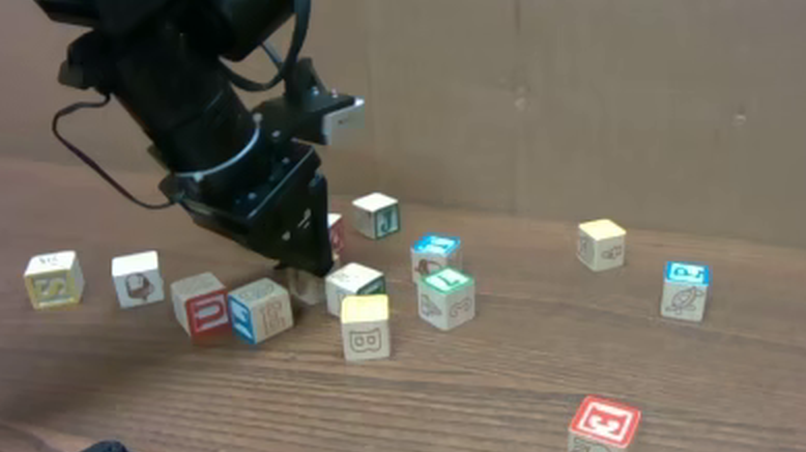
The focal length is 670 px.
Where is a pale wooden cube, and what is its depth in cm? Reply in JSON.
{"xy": [52, 276], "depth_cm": 48.8}
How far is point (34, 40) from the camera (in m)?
0.79
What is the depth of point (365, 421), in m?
0.38
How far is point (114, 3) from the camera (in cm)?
32.0
